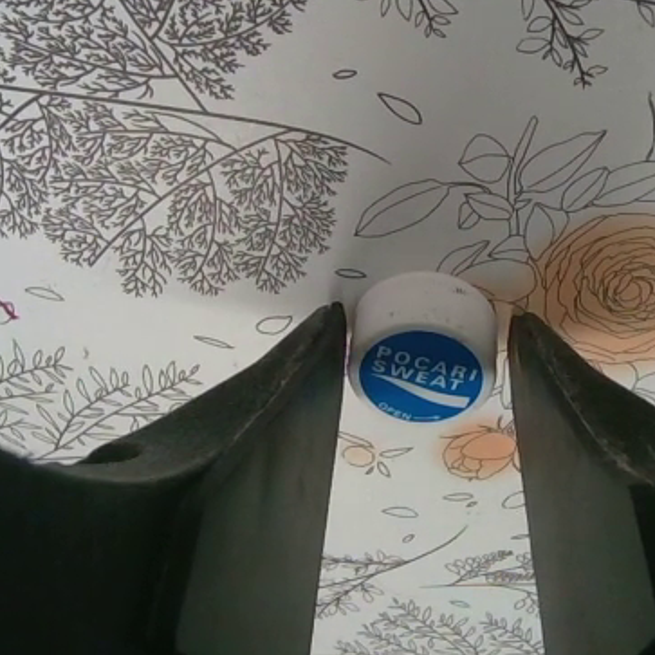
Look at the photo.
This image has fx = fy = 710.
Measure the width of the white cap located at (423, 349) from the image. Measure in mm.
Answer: 28 millimeters
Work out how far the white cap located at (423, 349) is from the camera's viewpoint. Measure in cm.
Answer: 13.4 centimeters
